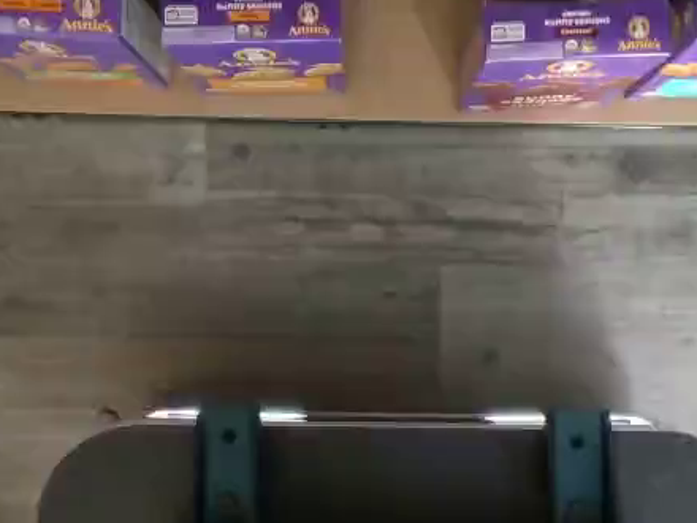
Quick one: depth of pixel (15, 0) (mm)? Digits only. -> 715
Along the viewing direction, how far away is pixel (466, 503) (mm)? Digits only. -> 665
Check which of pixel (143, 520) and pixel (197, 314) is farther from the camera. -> pixel (197, 314)
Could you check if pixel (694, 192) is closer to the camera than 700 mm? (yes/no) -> no
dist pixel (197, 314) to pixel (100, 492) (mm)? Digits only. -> 333
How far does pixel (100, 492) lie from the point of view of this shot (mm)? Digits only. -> 663
